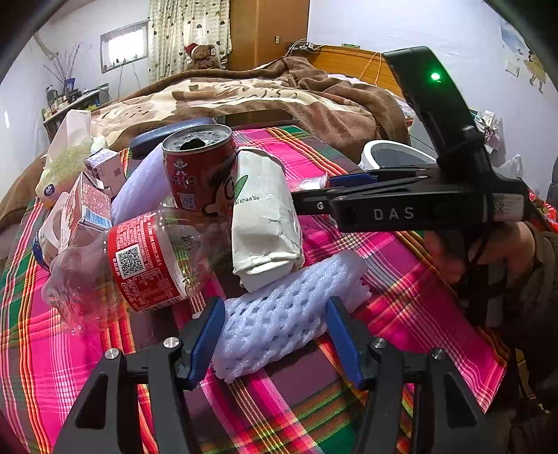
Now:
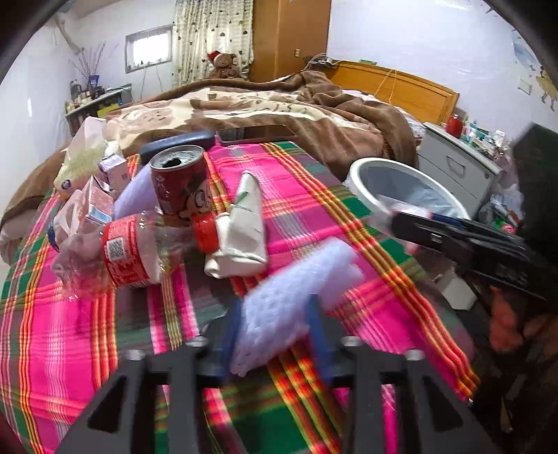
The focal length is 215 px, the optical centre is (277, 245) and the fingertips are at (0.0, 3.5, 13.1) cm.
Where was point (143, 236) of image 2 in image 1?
[168, 240]
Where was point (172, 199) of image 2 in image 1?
[197, 190]
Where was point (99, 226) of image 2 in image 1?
[100, 233]
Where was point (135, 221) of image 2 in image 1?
[152, 222]
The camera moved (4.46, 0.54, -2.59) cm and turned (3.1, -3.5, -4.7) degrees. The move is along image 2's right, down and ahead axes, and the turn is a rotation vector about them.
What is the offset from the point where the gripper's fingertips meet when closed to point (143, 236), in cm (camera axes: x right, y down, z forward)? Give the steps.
Match in image 1: (168, 240)
Lens distortion: too large to triangulate
Depth by eye ≈ 13.4 cm
Right of the camera ≈ -9.7 cm
Down from the camera ≈ -0.6 cm
Offset = (right, down, depth) - fingertips = (-9.7, -0.6, 13.4) - (0.0, 3.5, 13.1) = (-9.7, -4.1, 0.3) cm
Would the fingertips close on that exact spot? no
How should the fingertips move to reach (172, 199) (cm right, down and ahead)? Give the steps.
Match in image 1: (197, 190)
Lens distortion: too large to triangulate
Depth by eye ≈ 15.6 cm
Right of the camera ≈ -8.5 cm
Down from the camera ≈ -3.8 cm
Offset = (right, down, depth) - fingertips = (-8.5, -3.8, 15.6) - (0.0, 3.5, 13.1) = (-8.5, -7.3, 2.5) cm
Would the fingertips close on that exact spot? no
